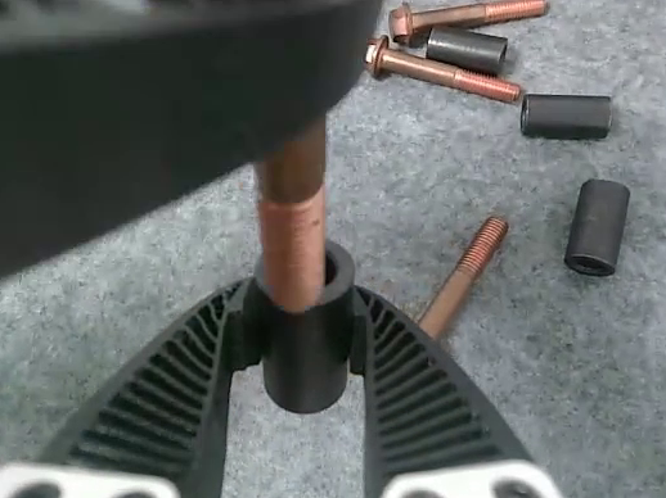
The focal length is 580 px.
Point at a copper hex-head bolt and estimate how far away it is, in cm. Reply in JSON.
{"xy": [406, 23], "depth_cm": 27.8}
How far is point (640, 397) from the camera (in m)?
0.204
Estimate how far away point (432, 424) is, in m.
0.089
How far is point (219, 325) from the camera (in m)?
0.112
